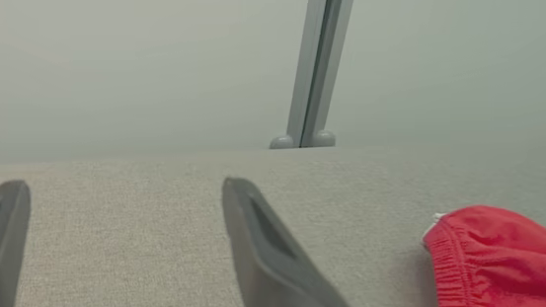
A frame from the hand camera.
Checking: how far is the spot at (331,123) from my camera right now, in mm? 895 mm
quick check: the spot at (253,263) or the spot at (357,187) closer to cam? the spot at (253,263)
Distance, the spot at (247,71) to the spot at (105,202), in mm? 430 mm
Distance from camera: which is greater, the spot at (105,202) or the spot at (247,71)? the spot at (247,71)
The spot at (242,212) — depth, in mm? 97 mm
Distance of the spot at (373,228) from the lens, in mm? 411 mm
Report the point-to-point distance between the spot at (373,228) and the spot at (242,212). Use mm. 327 mm
